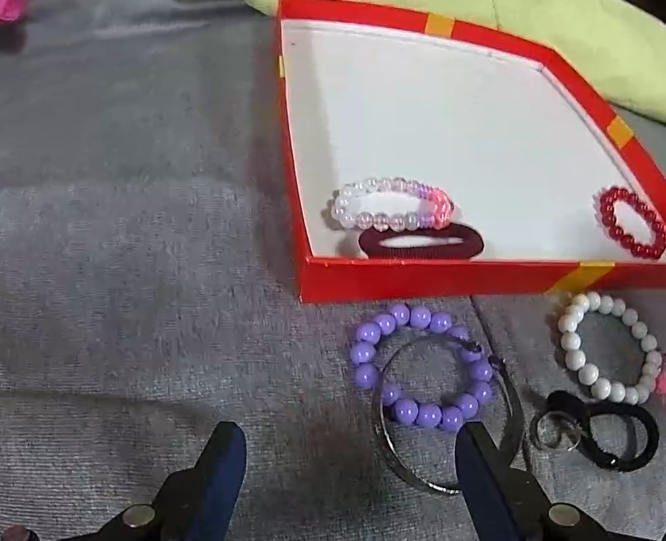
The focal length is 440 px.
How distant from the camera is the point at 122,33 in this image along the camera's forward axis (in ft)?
1.034

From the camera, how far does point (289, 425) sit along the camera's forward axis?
141 millimetres

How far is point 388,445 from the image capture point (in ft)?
0.466

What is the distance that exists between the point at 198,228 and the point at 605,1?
1.603ft

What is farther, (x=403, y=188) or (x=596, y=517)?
(x=403, y=188)

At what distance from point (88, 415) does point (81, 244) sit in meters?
0.079

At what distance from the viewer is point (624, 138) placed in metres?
0.279

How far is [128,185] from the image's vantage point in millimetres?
194

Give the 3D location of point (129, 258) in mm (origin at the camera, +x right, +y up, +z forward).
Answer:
(-86, 7, 171)

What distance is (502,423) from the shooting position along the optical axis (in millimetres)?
154

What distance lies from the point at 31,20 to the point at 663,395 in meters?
0.561

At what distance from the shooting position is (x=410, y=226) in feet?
0.628

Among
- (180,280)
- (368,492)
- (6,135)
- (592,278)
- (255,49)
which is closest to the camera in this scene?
(368,492)

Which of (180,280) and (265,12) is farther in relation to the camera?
(265,12)

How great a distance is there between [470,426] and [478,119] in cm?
22.7

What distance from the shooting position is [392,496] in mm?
131

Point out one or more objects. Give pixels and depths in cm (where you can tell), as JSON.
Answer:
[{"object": "grey blanket", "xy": [61, 328], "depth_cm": 14.6}, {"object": "clear-and-pink bead bracelet", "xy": [392, 204]}, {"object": "purple bead bracelet", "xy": [419, 365]}, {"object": "white bead bracelet", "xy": [608, 345]}, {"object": "black hair tie", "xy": [608, 432]}, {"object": "dark maroon hair tie", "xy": [420, 245]}]

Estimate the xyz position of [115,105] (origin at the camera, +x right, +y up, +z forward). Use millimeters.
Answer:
(-134, 105, 235)
